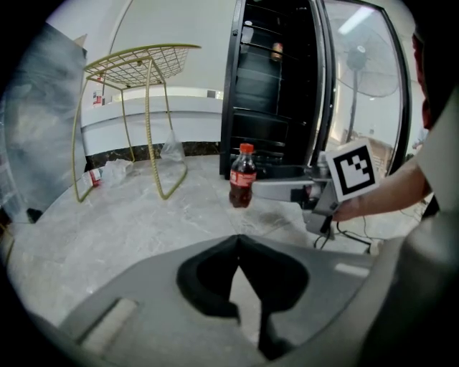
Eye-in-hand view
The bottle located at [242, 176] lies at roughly 23.6 cm from the camera.
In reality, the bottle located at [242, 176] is 5.7 cm wide.
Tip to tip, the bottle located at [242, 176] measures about 15.6 cm.
